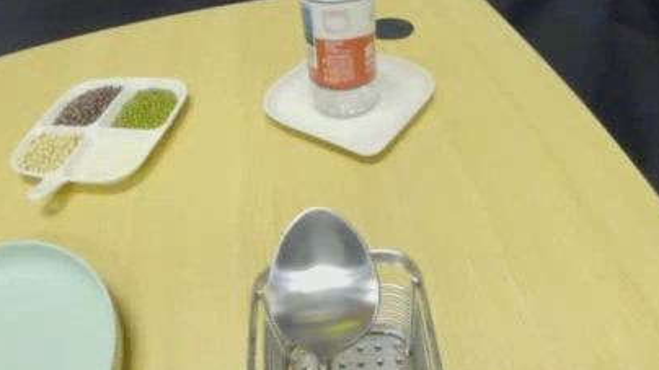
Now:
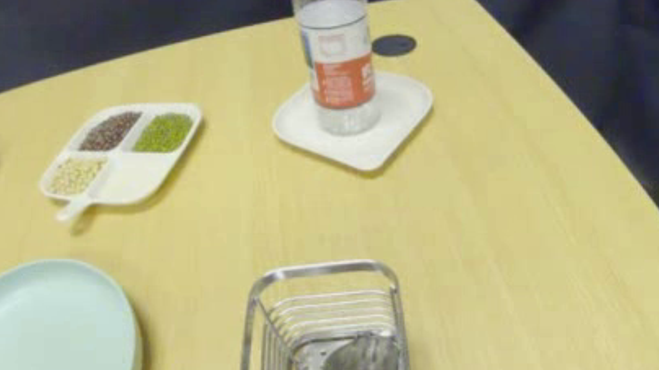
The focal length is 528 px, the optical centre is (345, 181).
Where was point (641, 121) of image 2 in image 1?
[626, 120]
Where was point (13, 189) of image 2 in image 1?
out of view
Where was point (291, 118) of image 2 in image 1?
[284, 97]
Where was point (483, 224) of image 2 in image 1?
[489, 215]
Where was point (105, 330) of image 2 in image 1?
[81, 319]
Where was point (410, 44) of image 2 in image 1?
[407, 29]
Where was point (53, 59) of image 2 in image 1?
[29, 32]
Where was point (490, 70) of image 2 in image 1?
[489, 59]
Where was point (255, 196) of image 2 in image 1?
[244, 179]
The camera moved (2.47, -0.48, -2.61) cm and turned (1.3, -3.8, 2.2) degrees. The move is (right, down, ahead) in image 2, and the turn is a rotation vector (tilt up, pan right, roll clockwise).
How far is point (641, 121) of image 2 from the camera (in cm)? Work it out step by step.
In image 1: (626, 120)
Lens distortion: too large to triangulate
Depth ~ 92.5 cm
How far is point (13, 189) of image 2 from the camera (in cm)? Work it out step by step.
In image 1: out of view, so can't triangulate
Depth ~ 51.8 cm
